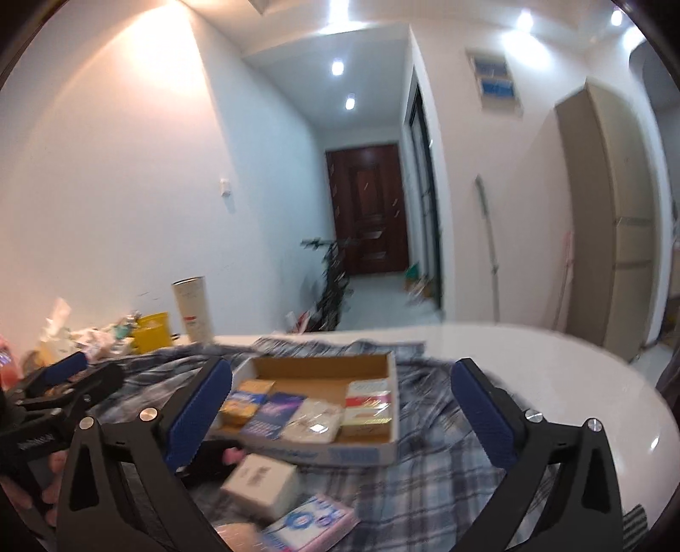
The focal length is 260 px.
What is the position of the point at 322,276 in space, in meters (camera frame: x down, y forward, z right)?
(-0.092, 3.367, -0.205)

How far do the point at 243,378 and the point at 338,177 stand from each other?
4.081 meters

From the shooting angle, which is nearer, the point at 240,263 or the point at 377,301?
the point at 240,263

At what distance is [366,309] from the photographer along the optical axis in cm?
288.6

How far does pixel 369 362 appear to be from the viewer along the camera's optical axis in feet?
1.252

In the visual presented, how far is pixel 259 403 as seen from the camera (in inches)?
12.48

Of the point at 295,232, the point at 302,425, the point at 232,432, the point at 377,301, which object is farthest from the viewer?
the point at 377,301

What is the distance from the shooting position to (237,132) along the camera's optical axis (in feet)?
4.634

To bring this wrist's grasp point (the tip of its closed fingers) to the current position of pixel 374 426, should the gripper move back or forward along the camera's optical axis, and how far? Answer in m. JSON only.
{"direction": "forward", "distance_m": 0.128}

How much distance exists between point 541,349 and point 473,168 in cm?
128.4

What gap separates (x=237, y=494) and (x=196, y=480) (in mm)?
84

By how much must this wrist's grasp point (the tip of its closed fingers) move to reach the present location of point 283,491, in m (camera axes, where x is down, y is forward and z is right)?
(0.139, 0.037, -0.048)

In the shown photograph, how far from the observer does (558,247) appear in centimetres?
125.9

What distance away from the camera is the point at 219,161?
1257mm

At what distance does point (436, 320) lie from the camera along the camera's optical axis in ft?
7.668

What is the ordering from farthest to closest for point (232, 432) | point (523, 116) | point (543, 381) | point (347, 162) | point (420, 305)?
point (347, 162) → point (420, 305) → point (523, 116) → point (543, 381) → point (232, 432)

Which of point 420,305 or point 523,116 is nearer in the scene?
point 523,116

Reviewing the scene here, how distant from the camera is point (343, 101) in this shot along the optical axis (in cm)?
259.4

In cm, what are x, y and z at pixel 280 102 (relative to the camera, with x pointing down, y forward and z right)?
(-181.8, 211.4, -58.2)

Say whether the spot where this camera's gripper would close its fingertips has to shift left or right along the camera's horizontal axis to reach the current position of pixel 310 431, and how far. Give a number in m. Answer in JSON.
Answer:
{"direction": "left", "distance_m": 0.032}

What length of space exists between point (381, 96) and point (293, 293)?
8.139ft

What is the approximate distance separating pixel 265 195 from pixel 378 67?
5.389ft

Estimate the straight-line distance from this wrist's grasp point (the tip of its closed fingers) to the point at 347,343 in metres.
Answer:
0.406

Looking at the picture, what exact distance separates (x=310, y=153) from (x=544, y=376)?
11.385 ft

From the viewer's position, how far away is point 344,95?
2.435 metres

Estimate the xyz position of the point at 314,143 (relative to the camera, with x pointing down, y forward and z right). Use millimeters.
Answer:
(-2003, 3334, -342)

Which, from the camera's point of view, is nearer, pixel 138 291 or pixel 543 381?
pixel 543 381
